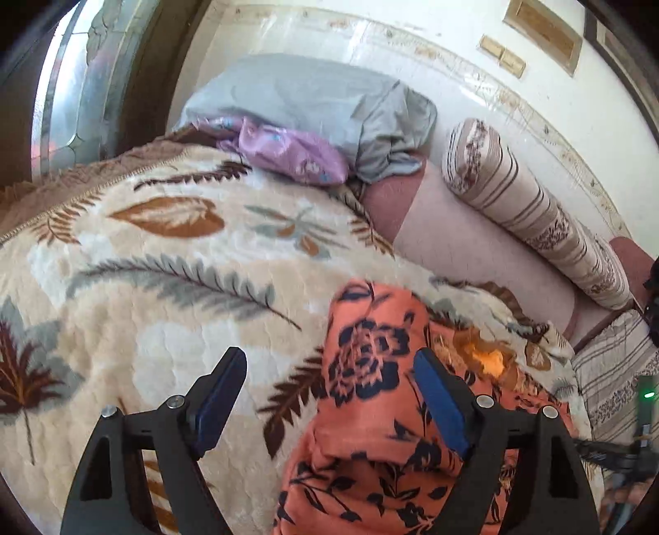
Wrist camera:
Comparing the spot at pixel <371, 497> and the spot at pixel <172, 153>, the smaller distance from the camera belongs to the spot at pixel <371, 497>.
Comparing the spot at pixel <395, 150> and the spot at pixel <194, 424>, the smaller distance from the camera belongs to the spot at pixel <194, 424>.
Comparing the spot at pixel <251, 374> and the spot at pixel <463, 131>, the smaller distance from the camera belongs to the spot at pixel <251, 374>.
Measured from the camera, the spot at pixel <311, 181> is 0.442 m away.
